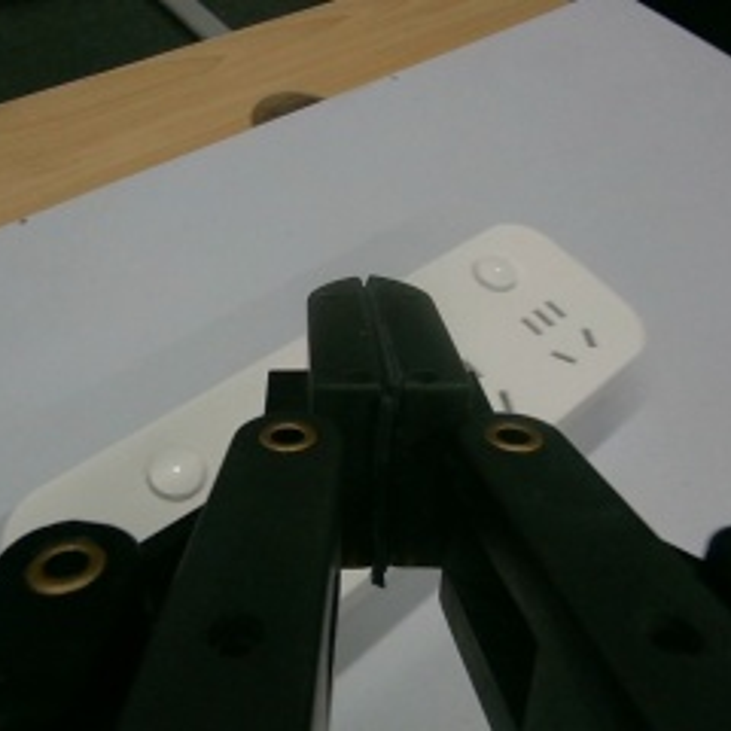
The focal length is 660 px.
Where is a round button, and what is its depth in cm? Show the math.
Position in the image: (175, 467)
Endpoints: (176, 449), (176, 497)
Size in pixels = 497 - 449 = 48 px
True size ≈ 1.3 cm
Depth = focal length × true size / size in pixels = 660 × 1.3 / 48 = 17.9 cm
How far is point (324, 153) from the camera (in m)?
0.30
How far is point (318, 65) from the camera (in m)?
0.38
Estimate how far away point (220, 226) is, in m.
0.27
